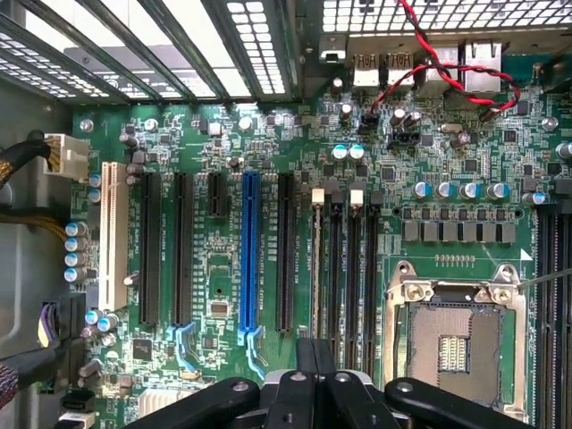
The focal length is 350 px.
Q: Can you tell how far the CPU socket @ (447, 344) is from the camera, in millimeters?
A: Estimated at 197 millimeters.
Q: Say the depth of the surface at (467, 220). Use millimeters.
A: It's 197 millimeters away.
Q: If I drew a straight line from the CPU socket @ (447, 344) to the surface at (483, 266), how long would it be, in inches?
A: Roughly 1.9 inches.
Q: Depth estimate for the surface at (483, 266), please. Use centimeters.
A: It's roughly 19.6 centimeters from the lens.
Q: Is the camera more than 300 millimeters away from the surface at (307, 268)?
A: No.
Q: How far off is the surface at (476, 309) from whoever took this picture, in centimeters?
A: Depth: 19.5 centimeters.
